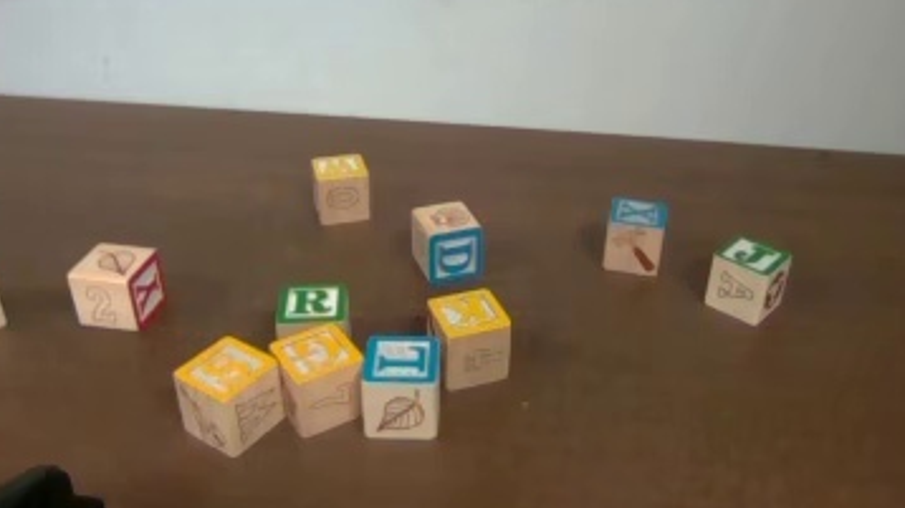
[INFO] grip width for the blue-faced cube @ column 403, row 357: 3.0 cm
